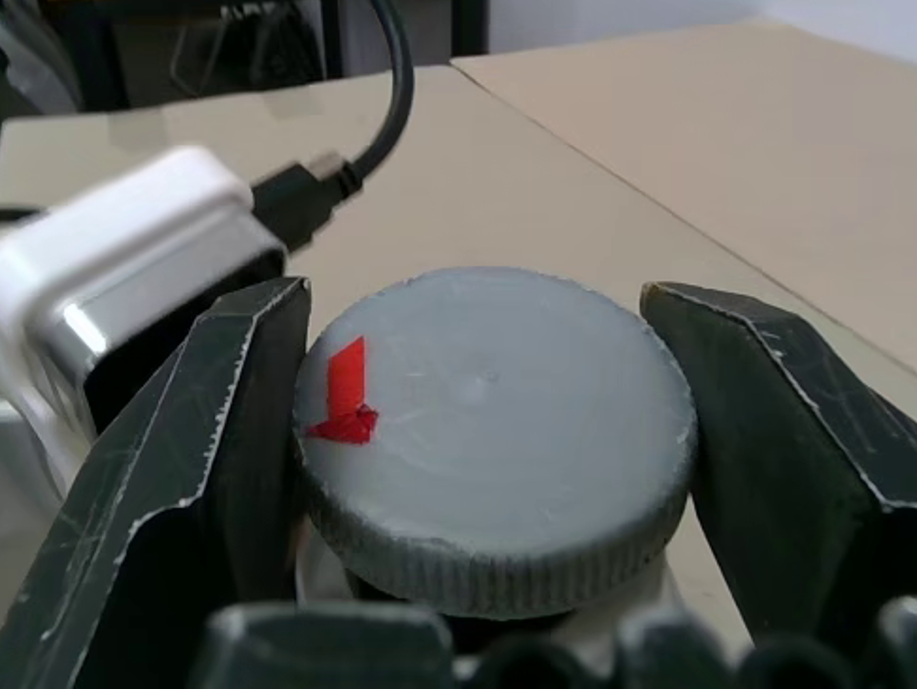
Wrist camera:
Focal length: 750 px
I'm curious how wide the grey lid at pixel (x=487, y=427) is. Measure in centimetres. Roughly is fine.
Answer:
4 centimetres, roughly.
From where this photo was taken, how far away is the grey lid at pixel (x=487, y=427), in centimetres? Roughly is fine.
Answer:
Depth: 8 centimetres.
